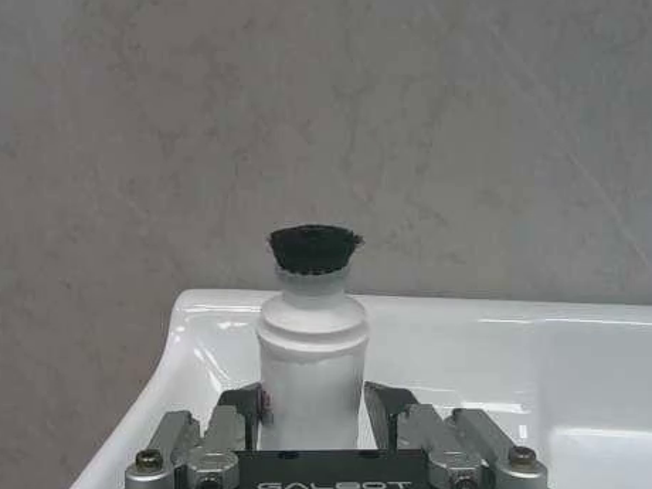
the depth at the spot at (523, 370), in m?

Around 0.320 meters.

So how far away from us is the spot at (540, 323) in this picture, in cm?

Depth: 32.6 centimeters.

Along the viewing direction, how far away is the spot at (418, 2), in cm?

Roughly 30.0 centimeters.

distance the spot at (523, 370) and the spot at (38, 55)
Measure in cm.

Somewhere around 33.7 centimeters.

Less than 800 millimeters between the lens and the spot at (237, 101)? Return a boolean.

true

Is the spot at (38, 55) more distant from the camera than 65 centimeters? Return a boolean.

false

